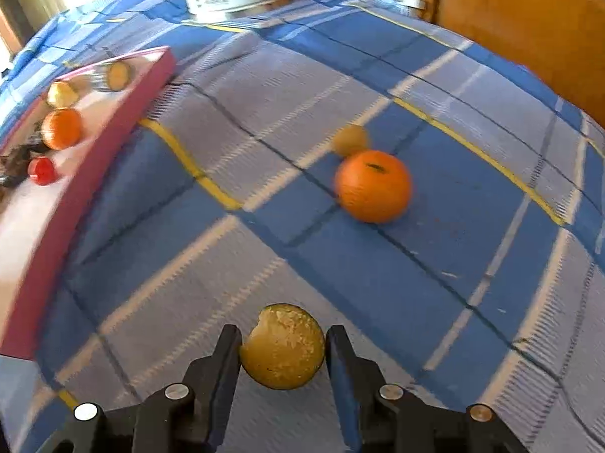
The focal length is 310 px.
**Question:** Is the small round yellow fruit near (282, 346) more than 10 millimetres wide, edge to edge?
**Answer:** yep

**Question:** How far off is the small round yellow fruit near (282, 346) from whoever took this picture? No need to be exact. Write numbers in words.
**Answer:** one hundred eight millimetres

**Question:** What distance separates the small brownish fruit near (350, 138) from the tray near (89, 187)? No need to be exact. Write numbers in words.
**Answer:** one hundred eighty-two millimetres

